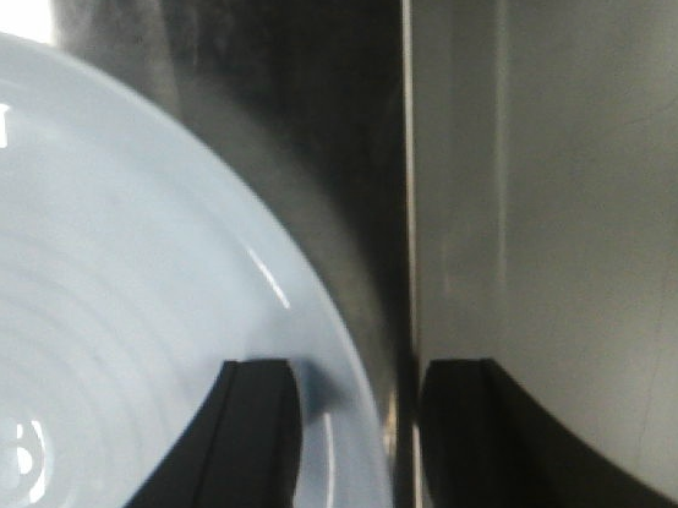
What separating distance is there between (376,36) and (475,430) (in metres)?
0.070

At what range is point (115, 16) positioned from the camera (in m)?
0.121

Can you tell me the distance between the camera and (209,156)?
0.110 m

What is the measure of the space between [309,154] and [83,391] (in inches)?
2.76

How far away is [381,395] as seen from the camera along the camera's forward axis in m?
0.116

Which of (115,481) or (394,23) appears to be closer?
(394,23)

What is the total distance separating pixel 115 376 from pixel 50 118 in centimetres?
5.3

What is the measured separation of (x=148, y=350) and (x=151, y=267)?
0.057ft

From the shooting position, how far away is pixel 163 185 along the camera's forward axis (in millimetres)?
113

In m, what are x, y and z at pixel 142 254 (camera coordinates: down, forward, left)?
(0.000, 0.117, 0.037)

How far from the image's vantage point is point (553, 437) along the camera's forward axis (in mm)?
84

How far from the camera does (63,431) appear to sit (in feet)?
0.448

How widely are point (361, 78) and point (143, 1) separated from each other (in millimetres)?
46

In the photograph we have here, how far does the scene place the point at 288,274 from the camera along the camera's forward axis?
4.36 inches

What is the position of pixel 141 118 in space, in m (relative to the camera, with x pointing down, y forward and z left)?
(-0.024, 0.109, 0.035)

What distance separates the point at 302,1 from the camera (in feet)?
0.378

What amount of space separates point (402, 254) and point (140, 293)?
0.052 m

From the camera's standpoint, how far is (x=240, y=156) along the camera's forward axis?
0.409ft

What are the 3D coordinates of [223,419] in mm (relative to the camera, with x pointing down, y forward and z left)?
(24, 90, 17)
